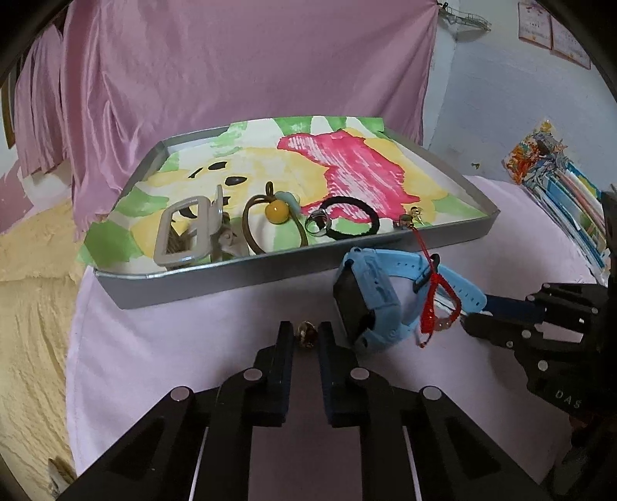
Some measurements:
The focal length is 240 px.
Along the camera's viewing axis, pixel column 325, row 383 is 7.9 cm out.
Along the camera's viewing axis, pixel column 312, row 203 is 20.5 cm out.
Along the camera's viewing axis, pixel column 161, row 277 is 11.0 cm out.
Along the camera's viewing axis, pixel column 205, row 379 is 10.7 cm out.
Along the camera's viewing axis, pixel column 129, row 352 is 10.8 cm out.
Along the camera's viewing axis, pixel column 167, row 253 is 12.1 cm out.
